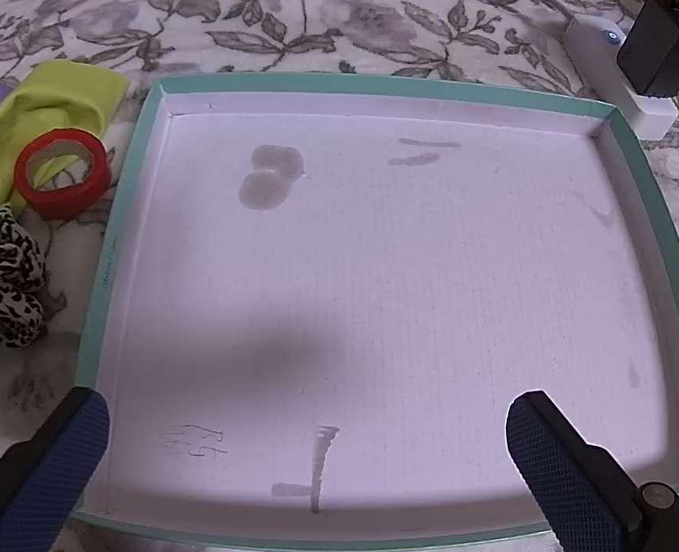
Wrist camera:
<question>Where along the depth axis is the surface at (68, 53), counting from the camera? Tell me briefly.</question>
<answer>I'd estimate 0.301 m.</answer>
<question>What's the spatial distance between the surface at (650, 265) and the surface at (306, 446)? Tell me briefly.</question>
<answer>That's roughly 0.217 m.</answer>
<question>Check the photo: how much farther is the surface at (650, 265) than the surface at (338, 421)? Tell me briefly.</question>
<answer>The surface at (650, 265) sits 0.042 m further back.</answer>
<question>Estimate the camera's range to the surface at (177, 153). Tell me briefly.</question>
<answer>Maybe 0.257 m.</answer>
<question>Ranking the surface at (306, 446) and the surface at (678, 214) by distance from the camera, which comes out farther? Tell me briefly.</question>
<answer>the surface at (678, 214)</answer>
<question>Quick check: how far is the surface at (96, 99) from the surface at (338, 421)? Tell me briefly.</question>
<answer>It's about 0.228 m.</answer>
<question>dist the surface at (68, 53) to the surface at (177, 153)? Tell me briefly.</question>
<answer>Somewhere around 0.162 m.</answer>
